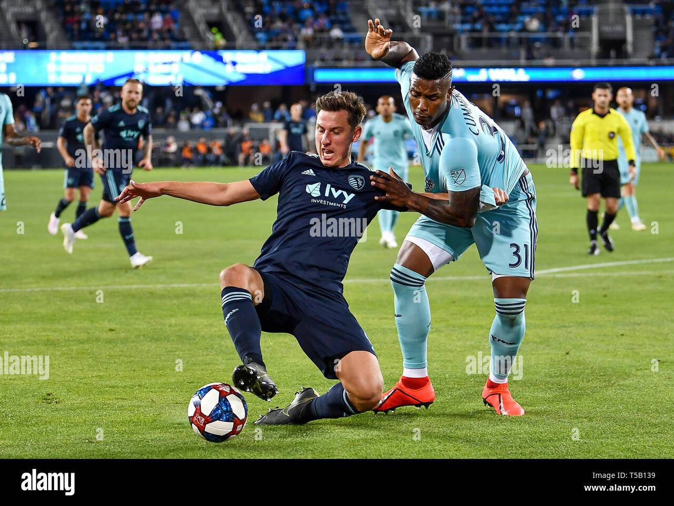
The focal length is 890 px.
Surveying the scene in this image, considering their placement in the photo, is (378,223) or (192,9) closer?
(378,223)

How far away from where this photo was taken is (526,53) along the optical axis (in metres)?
42.7

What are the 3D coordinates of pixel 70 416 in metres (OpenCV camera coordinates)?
(-1.47, 0.90, 4.92)

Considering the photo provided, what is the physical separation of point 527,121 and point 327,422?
39.4 m

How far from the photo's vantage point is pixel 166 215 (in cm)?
1935

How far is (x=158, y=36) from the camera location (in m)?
41.5

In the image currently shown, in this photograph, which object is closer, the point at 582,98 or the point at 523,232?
the point at 523,232

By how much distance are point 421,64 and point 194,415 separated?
7.08 feet

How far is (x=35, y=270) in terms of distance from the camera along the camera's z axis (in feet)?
36.6

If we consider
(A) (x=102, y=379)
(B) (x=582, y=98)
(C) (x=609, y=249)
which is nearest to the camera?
(A) (x=102, y=379)

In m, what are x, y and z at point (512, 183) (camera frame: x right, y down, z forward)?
(1.03, -0.41, 5.23)

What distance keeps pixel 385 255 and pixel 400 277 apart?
7452 millimetres

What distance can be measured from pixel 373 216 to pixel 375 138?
30.0 ft

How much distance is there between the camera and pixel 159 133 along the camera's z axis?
1504 inches

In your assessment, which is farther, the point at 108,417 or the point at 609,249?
the point at 609,249

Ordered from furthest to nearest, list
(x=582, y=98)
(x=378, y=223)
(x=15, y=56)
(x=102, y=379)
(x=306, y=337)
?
(x=582, y=98) > (x=15, y=56) > (x=378, y=223) > (x=102, y=379) > (x=306, y=337)

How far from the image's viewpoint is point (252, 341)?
4.38 metres

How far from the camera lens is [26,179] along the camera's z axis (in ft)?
96.4

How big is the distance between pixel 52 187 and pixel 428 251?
2273 centimetres

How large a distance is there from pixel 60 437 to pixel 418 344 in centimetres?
210

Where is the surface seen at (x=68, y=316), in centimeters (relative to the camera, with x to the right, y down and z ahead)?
(-243, 57, 809)

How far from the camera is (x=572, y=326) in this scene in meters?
7.66

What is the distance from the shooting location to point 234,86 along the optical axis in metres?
43.7
